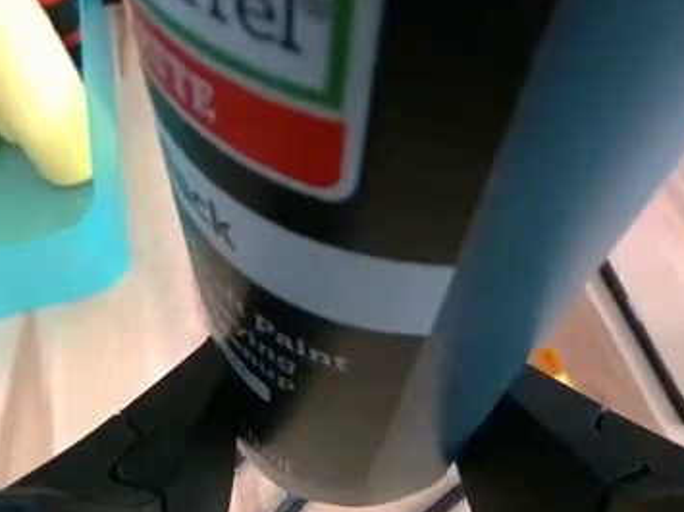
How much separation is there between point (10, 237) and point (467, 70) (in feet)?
1.224

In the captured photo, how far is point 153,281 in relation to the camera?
1.088 feet

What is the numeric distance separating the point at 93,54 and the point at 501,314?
0.365 m

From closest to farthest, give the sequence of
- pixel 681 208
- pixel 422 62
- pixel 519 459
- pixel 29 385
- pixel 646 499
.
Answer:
pixel 422 62, pixel 646 499, pixel 519 459, pixel 29 385, pixel 681 208

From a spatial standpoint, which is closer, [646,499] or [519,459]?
[646,499]

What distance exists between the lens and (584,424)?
0.073 m

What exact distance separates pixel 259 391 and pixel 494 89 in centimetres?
4.9

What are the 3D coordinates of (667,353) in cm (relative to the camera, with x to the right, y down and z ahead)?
(14.8, 4.4, 29.8)

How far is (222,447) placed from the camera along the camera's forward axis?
85 millimetres

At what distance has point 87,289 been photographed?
0.322m

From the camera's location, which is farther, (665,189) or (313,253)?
(665,189)

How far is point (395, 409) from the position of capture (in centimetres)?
6.8

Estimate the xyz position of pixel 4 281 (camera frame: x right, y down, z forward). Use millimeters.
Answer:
(-167, 13, 295)

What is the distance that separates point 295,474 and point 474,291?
0.049 m

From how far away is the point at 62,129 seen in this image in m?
0.329

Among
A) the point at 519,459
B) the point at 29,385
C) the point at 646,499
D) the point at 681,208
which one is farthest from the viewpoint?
the point at 681,208

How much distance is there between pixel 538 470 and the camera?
0.240ft

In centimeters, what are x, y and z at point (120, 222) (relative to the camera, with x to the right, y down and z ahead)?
(-12.1, -1.8, 33.1)

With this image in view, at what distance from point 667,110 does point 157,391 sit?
0.065 meters

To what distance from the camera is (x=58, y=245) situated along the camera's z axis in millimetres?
284

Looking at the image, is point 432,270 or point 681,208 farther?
point 681,208

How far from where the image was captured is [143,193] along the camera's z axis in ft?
1.191

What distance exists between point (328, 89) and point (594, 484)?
48 mm
